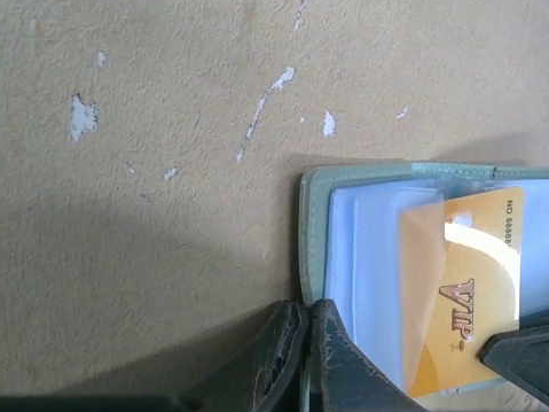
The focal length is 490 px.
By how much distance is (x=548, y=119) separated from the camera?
0.832 ft

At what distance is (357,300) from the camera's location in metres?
0.159

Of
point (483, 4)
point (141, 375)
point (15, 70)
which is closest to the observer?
point (15, 70)

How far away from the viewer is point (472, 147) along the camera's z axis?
20.7 centimetres

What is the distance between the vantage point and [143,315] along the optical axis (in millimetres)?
122

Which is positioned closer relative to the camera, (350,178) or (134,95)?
(134,95)

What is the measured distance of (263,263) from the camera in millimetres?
142

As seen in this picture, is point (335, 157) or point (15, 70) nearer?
point (15, 70)

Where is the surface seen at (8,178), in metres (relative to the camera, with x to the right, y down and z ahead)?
(-0.049, -0.005, 0.099)

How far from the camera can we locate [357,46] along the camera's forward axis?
151 mm

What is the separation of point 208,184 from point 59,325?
4.6cm

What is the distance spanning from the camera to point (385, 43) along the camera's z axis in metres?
0.159

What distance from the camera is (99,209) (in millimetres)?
111

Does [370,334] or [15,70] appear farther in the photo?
[370,334]

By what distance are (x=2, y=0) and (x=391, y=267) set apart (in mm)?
127

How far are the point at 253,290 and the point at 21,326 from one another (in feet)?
0.192

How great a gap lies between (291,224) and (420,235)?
0.053m

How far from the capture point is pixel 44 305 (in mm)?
107

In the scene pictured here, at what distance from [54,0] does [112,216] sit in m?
0.043

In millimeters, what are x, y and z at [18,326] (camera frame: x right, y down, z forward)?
(-51, 24, 104)

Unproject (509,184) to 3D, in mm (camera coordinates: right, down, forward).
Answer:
(96, -9, 191)

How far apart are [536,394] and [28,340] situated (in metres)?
0.191

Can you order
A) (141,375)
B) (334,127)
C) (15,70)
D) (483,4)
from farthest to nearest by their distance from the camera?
(483,4), (334,127), (141,375), (15,70)
